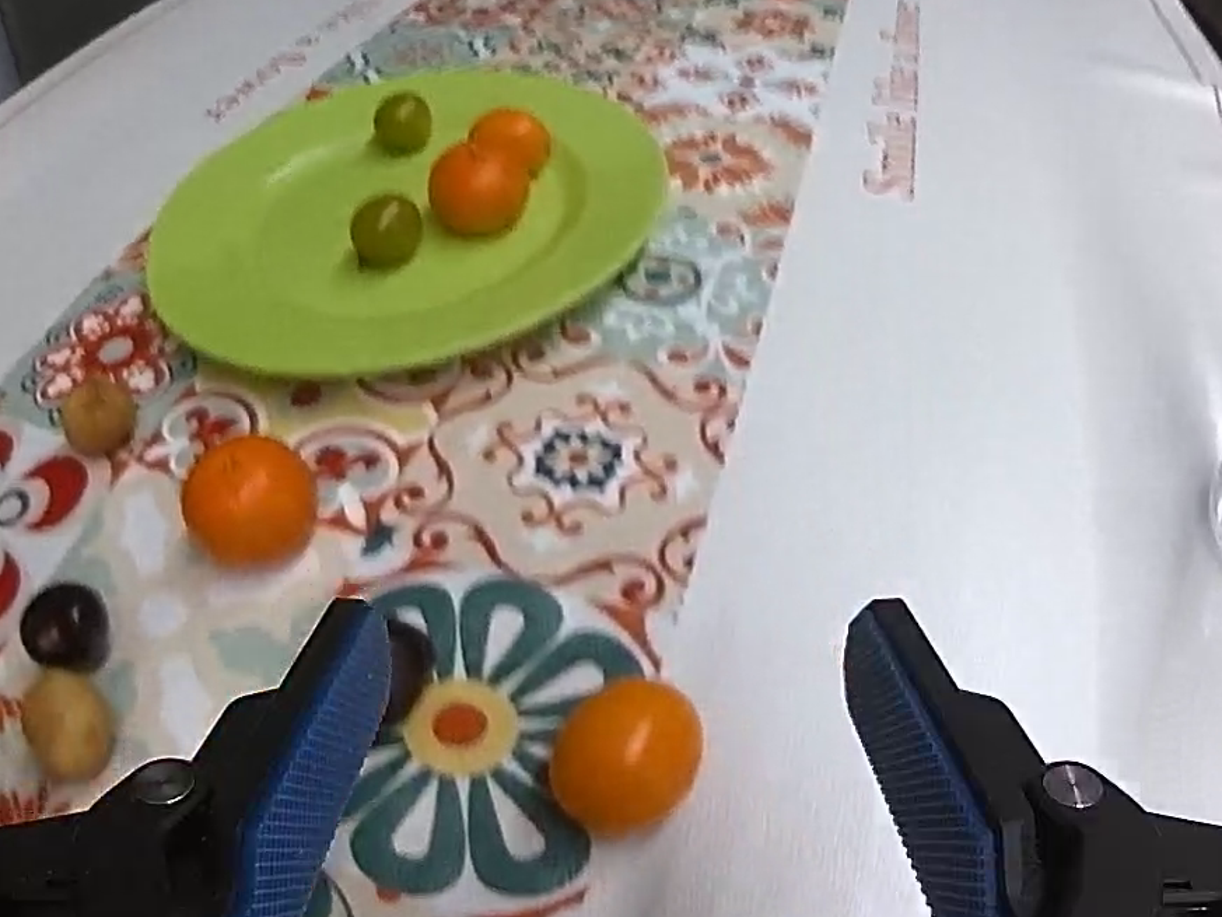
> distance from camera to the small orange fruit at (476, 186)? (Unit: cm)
32.0 centimeters
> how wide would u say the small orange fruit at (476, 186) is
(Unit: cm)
3.9 centimeters
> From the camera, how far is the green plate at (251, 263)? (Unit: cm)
33.1 centimeters
